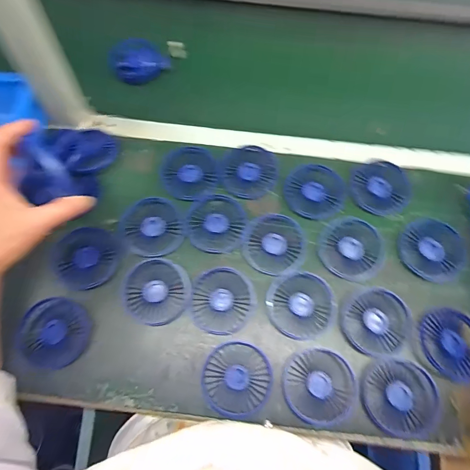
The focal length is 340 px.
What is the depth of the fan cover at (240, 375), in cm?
43.6
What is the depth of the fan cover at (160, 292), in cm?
46.0
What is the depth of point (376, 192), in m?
0.52
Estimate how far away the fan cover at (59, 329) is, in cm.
44.6
